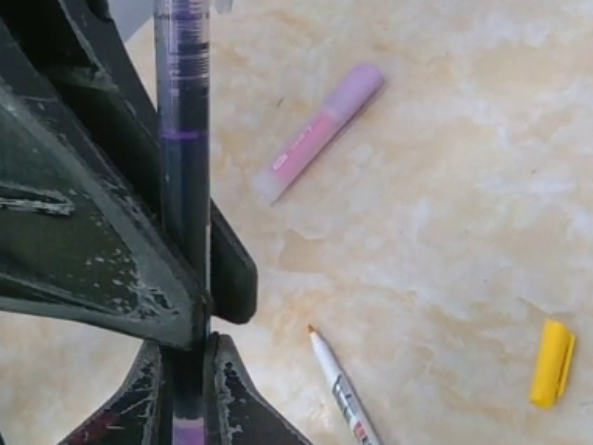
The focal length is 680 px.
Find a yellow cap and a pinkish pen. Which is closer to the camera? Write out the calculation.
Yellow cap: at (559, 338), depth ~ 32.4 cm
Pinkish pen: at (352, 95), depth ~ 45.4 cm
Depths: 32.4 < 45.4
Answer: yellow cap
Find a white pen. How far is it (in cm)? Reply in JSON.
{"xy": [343, 392], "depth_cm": 36.5}
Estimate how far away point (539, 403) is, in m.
0.320
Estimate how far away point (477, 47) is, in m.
0.443
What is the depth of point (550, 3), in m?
0.430
